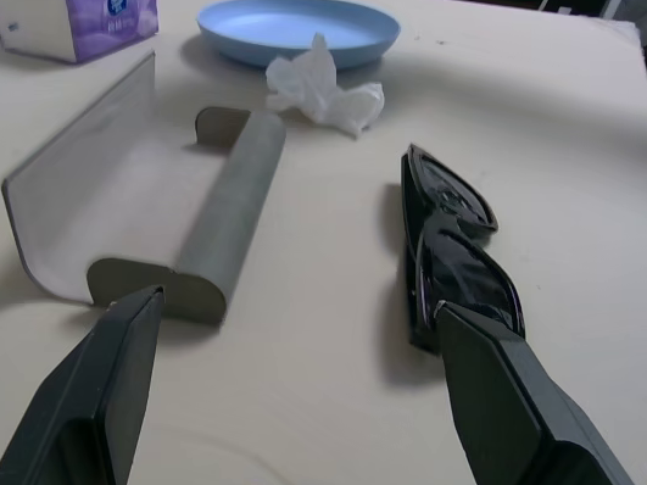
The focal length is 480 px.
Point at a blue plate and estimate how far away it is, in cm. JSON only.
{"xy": [286, 33], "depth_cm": 48.1}
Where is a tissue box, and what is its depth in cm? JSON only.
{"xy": [72, 27], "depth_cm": 39.3}
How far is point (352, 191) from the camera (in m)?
0.285
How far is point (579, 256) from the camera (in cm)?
25.0
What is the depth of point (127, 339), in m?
0.097
